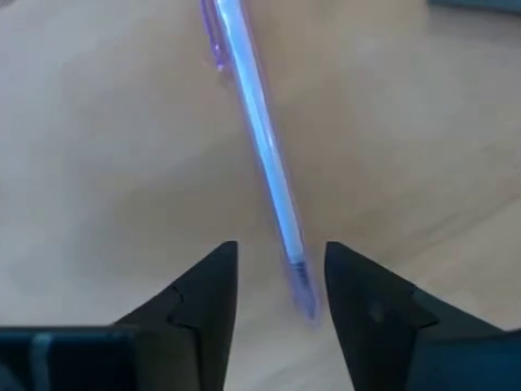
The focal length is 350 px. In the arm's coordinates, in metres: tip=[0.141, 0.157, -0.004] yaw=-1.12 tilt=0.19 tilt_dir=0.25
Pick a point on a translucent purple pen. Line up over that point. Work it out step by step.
Translucent purple pen: pixel (258, 140)
Where the gripper would land: (283, 248)
Error right in the image ≈ -0.008 m
Error up in the image ≈ 0.036 m
Image right, in the arm's axes = (cos(yaw), sin(yaw)) = (cos(-1.12), sin(-1.12)) = (0.436, -0.900)
Image up, in the arm's axes = (-sin(yaw), cos(yaw)) = (0.900, 0.436)
Move = error right × image right + error up × image up = -0.008 × (0.436, -0.900) + 0.036 × (0.900, 0.436) = (0.029, 0.023) m
New position = tip + move = (0.141, 0.157) + (0.029, 0.023) = (0.170, 0.180) m
Length of the move = √(0.029² + 0.023²) = 0.037 m
Lined up to begin with (within 0.02 m)? 0.037 ≥ 0.02, so no
